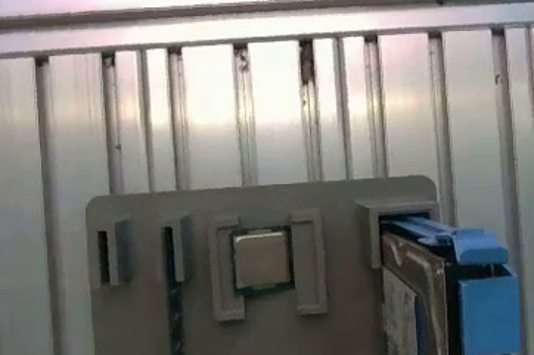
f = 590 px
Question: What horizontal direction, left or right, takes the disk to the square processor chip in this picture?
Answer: Left

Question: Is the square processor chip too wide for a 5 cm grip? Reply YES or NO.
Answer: NO

